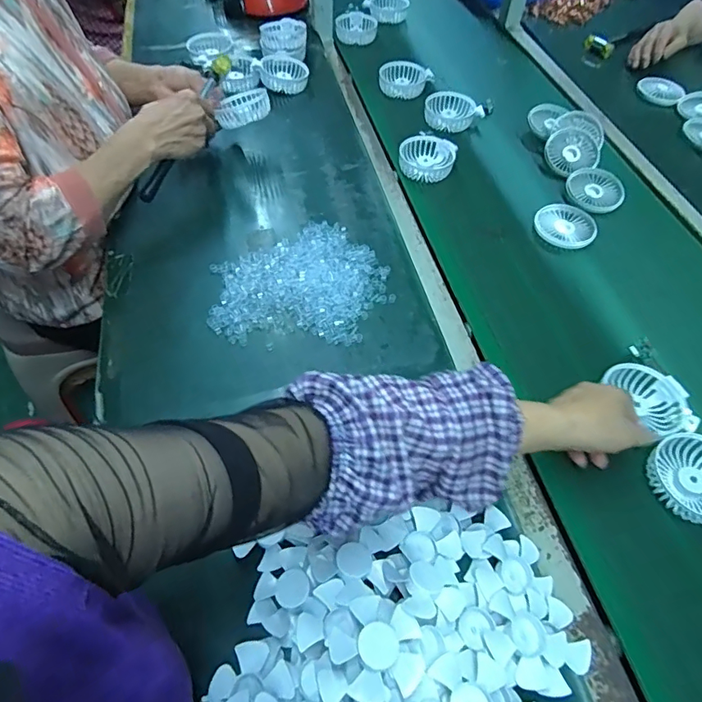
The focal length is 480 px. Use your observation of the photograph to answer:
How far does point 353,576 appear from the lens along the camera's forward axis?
0.407 meters

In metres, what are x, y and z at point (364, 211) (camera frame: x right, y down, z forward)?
(0.021, -0.213, 0.734)

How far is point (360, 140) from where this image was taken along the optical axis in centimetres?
85.3

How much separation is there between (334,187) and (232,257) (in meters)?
0.220

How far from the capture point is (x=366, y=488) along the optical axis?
0.328 m

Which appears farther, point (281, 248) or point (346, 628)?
point (281, 248)

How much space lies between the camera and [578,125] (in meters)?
0.844

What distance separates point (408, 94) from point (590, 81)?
0.484 m

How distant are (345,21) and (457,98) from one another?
397 millimetres

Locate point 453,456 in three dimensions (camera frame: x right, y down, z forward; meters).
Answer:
(0.078, 0.080, 0.362)

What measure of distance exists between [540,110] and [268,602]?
0.909 m

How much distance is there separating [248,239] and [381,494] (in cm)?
48.0

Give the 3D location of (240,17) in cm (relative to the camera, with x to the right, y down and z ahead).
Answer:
(-26.5, -80.2, 115.2)

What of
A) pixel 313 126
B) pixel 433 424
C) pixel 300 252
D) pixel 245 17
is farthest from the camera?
pixel 245 17

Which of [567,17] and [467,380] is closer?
[467,380]

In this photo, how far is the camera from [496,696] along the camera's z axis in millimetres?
361

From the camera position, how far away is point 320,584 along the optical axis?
401 millimetres

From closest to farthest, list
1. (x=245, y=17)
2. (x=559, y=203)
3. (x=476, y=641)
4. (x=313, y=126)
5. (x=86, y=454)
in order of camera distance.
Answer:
(x=86, y=454) < (x=476, y=641) < (x=559, y=203) < (x=313, y=126) < (x=245, y=17)

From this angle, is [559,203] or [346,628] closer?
[346,628]

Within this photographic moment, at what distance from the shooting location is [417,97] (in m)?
0.944

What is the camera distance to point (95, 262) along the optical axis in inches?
28.78

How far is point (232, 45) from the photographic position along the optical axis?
1003mm

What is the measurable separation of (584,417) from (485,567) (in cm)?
16.2
